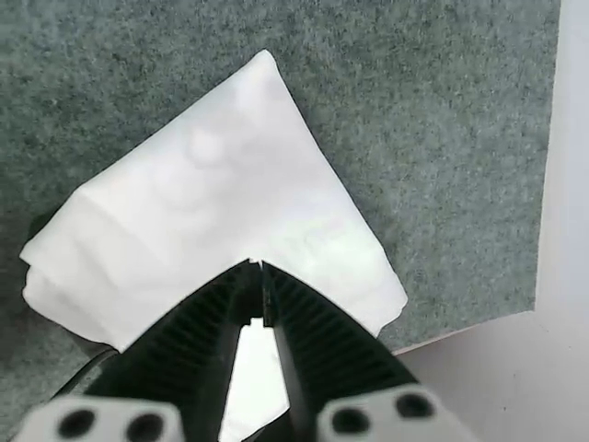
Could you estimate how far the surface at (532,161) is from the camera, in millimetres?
Somewhere near 321 mm.
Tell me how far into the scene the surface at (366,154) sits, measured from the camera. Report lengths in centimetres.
Somewhere near 27 cm.
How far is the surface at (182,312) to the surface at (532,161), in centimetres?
Roughly 31 cm in a straight line.
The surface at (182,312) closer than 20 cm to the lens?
yes
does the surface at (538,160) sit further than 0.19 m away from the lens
yes
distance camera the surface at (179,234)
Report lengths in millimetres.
Approximately 203 mm.
